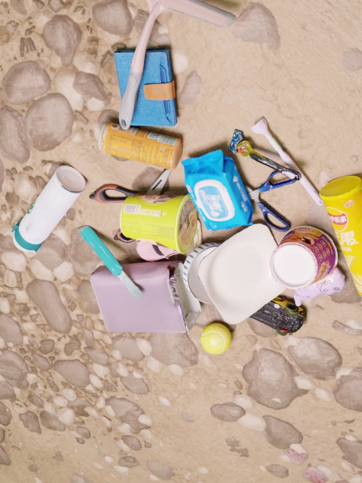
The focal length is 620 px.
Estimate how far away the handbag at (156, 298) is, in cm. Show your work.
Opposite edges: (96, 300), (198, 301)
Real size across the line of sight ~ 21.1 cm
Size in the image = sqrt((198 - 96)**2 + (301 - 300)**2) = 102 px
Depth = focal length * real size / size in the image = 620 * 21.1 / 102 = 128.3 cm
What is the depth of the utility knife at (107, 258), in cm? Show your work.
Opposite edges: (82, 227), (140, 298)
Real size across the line of sight ~ 18.4 cm
Size in the image = sqrt((140 - 82)**2 + (298 - 227)**2) = 92 px
Depth = focal length * real size / size in the image = 620 * 18.4 / 92 = 124.0 cm
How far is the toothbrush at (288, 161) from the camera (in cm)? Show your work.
Opposite edges: (257, 120), (321, 206)
Real size across the line of sight ~ 18.5 cm
Size in the image = sqrt((321 - 257)**2 + (206 - 120)**2) = 107 px
Depth = focal length * real size / size in the image = 620 * 18.5 / 107 = 107.2 cm
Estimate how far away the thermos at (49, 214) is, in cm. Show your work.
Opposite edges: (77, 169), (19, 248)
Real size across the line of sight ~ 20.2 cm
Size in the image = sqrt((77 - 19)**2 + (248 - 169)**2) = 98 px
Depth = focal length * real size / size in the image = 620 * 20.2 / 98 = 127.8 cm
